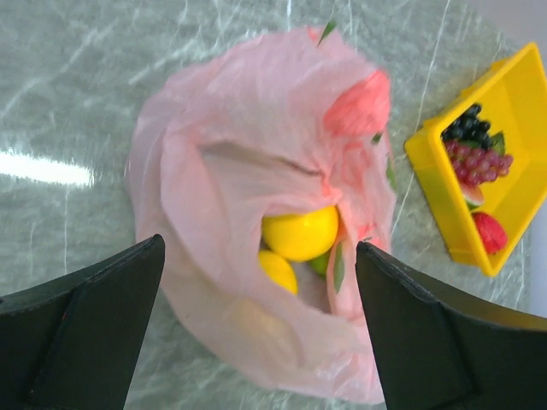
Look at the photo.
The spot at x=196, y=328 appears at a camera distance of 25.6 cm.
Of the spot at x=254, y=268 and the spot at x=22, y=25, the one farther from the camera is the spot at x=22, y=25.
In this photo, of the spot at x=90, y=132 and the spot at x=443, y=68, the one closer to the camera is the spot at x=90, y=132.
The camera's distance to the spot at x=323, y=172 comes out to 29.1 cm.
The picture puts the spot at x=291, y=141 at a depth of 24.1 cm.
